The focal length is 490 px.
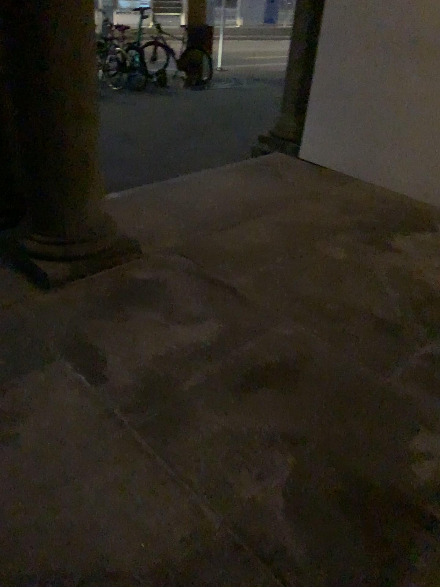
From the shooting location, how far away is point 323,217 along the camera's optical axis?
11.7 ft

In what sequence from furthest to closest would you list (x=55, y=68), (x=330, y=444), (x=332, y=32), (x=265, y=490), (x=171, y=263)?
(x=332, y=32)
(x=171, y=263)
(x=55, y=68)
(x=330, y=444)
(x=265, y=490)

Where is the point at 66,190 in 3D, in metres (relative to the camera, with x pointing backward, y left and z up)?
(-2.45, 0.77, 0.49)

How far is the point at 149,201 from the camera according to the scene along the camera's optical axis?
360 cm

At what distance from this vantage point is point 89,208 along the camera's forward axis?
2.59m

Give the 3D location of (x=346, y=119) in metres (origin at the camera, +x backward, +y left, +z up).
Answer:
(-4.17, -1.09, 1.44)

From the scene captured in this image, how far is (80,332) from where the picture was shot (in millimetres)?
2232

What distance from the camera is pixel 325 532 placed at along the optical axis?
4.93ft

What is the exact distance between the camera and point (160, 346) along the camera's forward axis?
2193 mm

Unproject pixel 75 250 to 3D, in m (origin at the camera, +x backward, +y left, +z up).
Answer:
(-2.59, 0.76, 0.20)

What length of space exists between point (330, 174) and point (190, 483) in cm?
341

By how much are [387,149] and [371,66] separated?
656mm

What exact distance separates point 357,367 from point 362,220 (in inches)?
66.3

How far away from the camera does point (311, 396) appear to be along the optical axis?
200 centimetres

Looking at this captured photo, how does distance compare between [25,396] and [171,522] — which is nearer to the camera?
[171,522]

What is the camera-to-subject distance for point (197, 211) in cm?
350

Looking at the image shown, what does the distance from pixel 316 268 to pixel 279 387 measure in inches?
42.3

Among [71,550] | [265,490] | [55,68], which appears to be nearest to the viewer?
[71,550]

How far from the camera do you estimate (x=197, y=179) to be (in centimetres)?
407

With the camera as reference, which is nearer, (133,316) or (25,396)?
(25,396)

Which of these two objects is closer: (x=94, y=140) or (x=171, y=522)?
(x=171, y=522)

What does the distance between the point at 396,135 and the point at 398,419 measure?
8.90 feet

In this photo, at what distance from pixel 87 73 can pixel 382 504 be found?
2.18 meters
